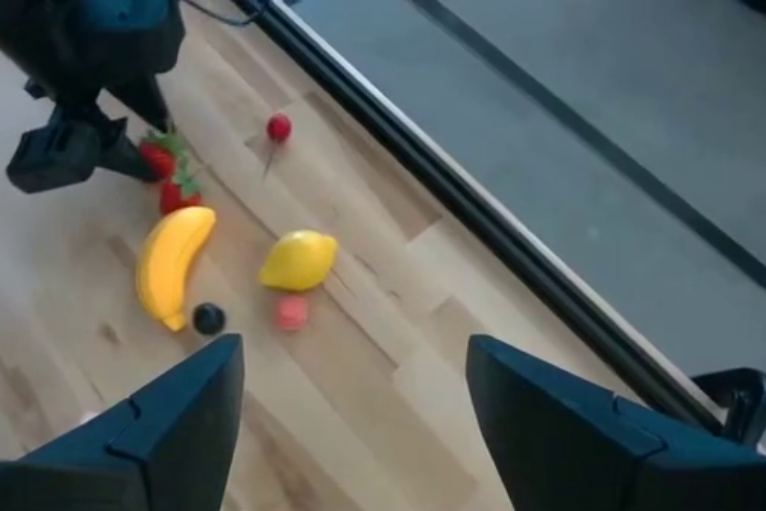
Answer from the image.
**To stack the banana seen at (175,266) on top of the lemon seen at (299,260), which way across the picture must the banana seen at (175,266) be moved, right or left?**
right

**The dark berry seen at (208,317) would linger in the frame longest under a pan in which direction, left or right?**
left

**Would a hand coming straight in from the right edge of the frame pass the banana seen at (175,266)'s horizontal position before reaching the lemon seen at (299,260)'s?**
no

